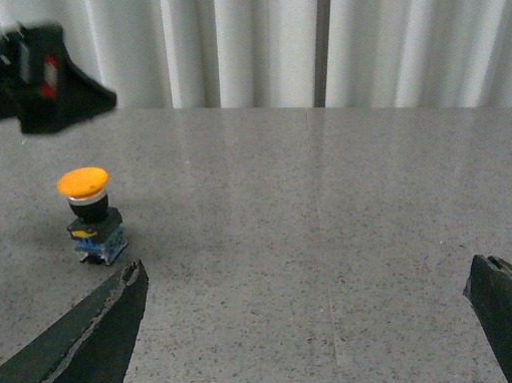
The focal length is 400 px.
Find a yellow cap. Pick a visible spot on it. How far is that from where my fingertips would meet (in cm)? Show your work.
Where the fingertips would meet: pixel (294, 270), depth ≈ 10.0 cm
Yellow cap: pixel (83, 181), depth ≈ 31.0 cm
Forward = object depth - fingertip depth = 31.0 - 10.0 = 21.0 cm
Right of the fingertips ≈ -14.8 cm
Down from the fingertips ≈ -2.2 cm
Total distance = sqrt(forward^2 + right^2 + down^2) = sqrt(21.0^2 + (-14.8)^2 + (-2.2)^2) = 25.8 cm
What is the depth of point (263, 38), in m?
0.659
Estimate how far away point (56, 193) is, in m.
0.441
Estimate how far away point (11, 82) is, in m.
0.249
